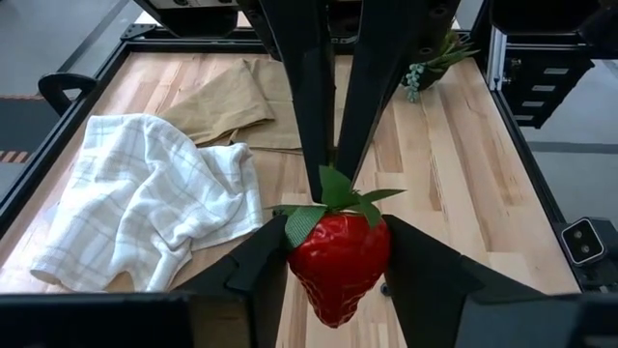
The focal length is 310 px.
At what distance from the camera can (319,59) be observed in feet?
0.324

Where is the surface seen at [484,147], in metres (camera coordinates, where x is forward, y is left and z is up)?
(0.505, -0.281, 0.047)

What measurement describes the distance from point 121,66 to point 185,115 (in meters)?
0.247

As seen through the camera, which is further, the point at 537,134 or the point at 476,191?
the point at 537,134

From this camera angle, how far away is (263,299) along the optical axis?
0.068 m

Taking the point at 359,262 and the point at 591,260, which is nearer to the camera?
the point at 359,262

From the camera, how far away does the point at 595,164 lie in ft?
5.681

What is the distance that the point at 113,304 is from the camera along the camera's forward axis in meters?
0.034

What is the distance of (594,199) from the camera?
159.5 centimetres

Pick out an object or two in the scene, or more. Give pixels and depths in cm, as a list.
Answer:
- red toy strawberry [337, 256]: 8.7 cm
- green leaf crown [332, 197]: 9.9 cm

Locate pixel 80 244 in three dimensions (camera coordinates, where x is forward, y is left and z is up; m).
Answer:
(0.352, 0.262, -0.076)

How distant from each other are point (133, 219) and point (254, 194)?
5.94 inches

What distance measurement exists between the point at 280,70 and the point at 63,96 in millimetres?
414

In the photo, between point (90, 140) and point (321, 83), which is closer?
point (321, 83)

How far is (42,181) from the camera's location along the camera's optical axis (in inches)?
18.55

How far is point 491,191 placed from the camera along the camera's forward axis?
1.483 feet

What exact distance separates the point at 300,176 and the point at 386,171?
0.131 meters

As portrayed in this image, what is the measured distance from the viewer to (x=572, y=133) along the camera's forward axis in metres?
1.880
